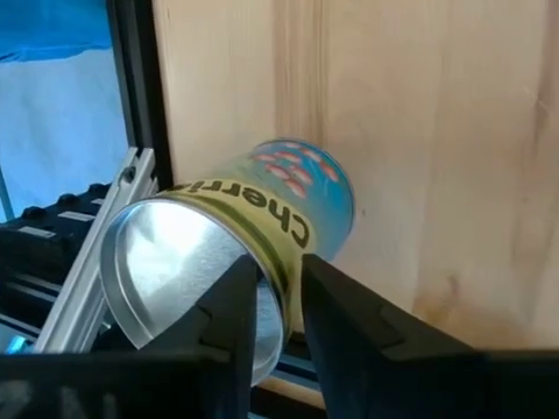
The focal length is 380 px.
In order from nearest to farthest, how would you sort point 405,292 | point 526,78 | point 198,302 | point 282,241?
point 198,302 < point 282,241 < point 526,78 < point 405,292

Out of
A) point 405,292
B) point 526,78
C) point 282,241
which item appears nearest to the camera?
point 282,241

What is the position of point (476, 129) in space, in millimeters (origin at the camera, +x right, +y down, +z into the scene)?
(74, -30, 147)

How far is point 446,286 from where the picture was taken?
172 mm

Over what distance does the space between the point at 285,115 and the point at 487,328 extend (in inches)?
5.11

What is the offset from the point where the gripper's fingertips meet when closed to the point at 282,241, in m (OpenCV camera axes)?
(-0.001, -0.008, 0.002)

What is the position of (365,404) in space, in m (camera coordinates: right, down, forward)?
(0.016, 0.037, 0.071)

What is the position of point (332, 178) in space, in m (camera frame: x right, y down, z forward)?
(0.021, -0.013, 0.155)

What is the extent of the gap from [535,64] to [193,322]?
14.2 cm

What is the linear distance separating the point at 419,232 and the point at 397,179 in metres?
0.025

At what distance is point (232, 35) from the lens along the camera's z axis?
0.167 m

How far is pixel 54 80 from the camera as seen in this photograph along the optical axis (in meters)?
1.006

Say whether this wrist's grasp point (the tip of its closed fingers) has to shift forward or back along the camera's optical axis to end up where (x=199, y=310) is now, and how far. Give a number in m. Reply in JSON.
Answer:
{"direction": "back", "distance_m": 0.042}

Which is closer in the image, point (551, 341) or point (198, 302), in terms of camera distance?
point (198, 302)

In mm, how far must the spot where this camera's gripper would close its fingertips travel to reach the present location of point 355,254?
80

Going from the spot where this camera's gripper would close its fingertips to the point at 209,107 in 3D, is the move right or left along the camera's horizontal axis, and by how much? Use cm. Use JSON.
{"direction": "left", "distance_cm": 3.6}

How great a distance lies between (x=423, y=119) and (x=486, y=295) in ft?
0.263

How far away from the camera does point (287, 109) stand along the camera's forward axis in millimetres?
170

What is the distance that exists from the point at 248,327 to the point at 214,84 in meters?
0.137

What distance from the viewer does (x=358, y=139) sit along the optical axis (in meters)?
0.163

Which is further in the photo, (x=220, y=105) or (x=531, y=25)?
(x=220, y=105)

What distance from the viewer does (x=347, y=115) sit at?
16.1 centimetres

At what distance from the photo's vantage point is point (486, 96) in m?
0.142

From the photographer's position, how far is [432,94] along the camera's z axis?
14.7 centimetres

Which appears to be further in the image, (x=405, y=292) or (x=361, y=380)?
(x=405, y=292)

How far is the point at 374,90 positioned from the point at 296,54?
0.036 metres

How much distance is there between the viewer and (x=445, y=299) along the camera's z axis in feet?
0.570
